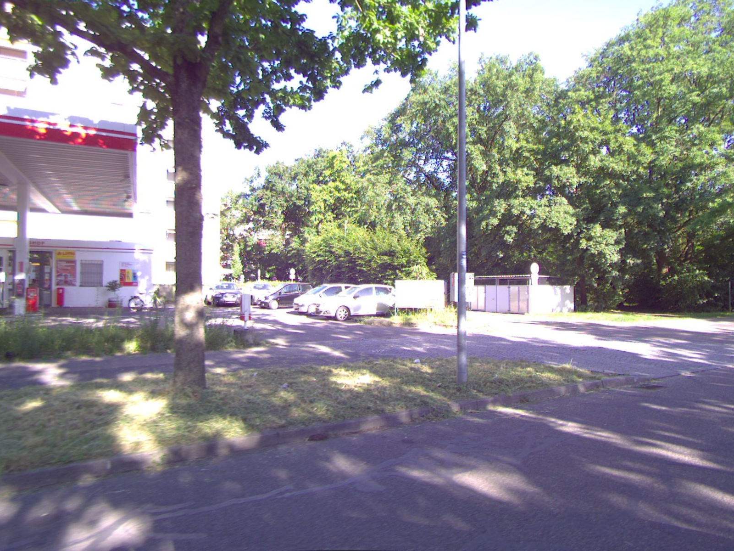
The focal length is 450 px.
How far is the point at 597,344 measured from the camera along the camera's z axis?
12402 millimetres

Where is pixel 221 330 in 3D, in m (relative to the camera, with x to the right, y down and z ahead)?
(-3.58, 1.31, 10.98)

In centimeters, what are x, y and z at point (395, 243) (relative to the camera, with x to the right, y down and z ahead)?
(121, -134, 1988)

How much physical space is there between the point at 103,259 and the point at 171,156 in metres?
19.5

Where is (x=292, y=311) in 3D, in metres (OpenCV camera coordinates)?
(-3.38, 1.58, 20.42)

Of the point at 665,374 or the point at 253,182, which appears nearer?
the point at 665,374

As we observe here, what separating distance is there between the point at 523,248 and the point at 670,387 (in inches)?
1272

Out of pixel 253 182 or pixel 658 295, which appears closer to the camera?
pixel 658 295

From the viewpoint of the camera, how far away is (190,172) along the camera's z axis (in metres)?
5.71

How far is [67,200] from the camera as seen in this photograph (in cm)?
2040

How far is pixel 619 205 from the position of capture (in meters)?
25.1

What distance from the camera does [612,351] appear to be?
11.4m

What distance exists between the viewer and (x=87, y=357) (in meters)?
8.59

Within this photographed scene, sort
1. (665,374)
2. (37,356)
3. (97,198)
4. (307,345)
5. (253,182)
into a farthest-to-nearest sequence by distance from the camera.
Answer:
(253,182), (97,198), (307,345), (665,374), (37,356)

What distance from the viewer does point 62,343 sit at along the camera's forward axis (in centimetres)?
916

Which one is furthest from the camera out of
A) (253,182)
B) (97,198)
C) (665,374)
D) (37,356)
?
(253,182)

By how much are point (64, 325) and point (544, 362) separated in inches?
406

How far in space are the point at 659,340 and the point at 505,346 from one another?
5.50 metres

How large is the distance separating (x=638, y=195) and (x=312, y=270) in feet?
61.1

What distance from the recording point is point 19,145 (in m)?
12.1

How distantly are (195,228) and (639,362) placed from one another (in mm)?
9490

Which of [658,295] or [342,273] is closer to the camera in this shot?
[342,273]

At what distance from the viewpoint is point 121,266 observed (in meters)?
22.4
